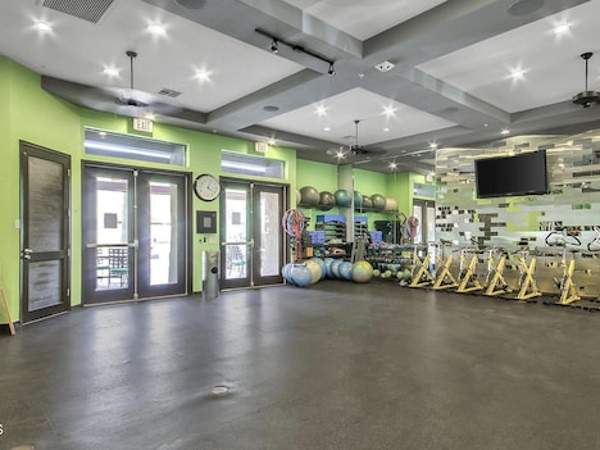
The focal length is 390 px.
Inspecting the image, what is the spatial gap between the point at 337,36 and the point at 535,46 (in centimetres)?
252

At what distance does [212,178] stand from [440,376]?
6.56 metres

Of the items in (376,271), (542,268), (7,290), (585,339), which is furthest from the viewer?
(376,271)

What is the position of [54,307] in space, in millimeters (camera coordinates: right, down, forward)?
(-3810, 1286, 6478)

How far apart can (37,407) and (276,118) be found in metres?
6.26

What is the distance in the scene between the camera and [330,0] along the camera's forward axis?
3999 millimetres

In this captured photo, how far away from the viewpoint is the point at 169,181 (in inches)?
324

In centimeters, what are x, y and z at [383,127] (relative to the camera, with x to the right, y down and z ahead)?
(190, -218, 853)

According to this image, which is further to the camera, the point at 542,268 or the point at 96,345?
the point at 542,268

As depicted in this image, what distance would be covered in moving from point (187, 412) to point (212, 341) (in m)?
1.83

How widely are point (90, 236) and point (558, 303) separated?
845 centimetres

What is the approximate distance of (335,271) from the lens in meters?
10.2

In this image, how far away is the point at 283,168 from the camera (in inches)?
391

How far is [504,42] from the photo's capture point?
15.1 feet

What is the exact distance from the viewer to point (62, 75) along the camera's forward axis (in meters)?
6.13

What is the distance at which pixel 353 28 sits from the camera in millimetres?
4549

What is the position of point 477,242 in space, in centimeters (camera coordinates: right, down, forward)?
(410, 41, 856)

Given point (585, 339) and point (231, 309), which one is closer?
point (585, 339)

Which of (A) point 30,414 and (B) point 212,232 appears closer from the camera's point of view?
(A) point 30,414

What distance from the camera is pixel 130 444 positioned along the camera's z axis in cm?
246

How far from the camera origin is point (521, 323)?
5178 mm

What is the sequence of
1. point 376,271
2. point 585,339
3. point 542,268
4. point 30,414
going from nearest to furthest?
point 30,414 → point 585,339 → point 542,268 → point 376,271

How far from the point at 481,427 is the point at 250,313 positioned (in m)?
4.29
